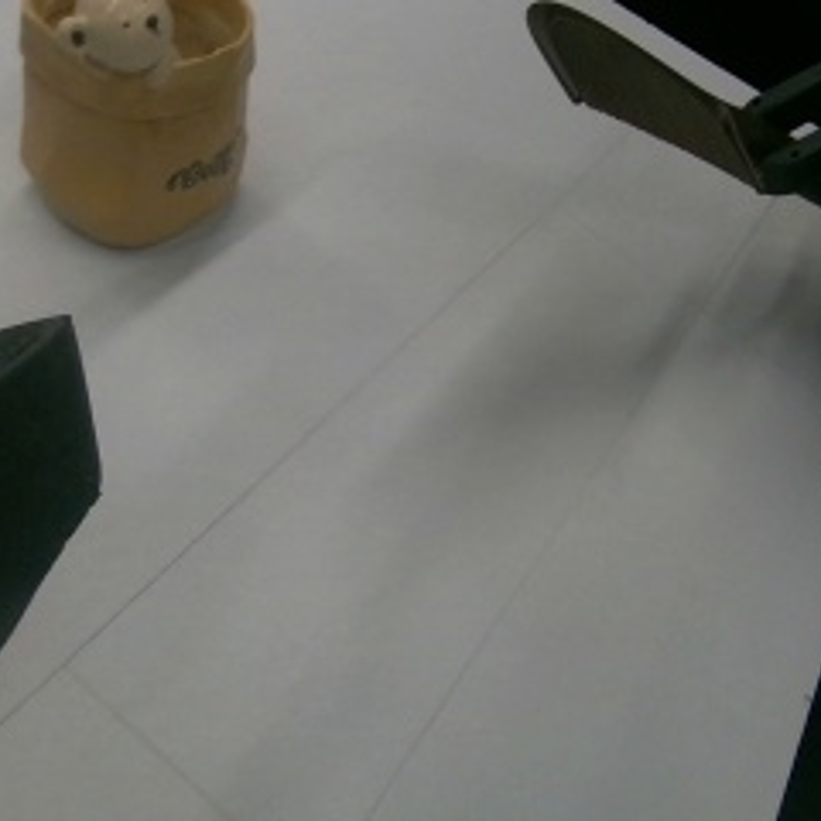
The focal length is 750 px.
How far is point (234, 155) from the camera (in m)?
0.295
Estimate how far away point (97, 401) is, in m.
0.253
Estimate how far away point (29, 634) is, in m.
0.208
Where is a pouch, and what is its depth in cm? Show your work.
Pixel: (135, 128)
Edge pixels: (22, 123), (244, 123)
Span in pixels = 244 - 22 = 222 px
Physical span: about 7.8 cm
Depth = focal length * physical span / span in pixels = 750 * 7.8 / 222 = 26.4 cm
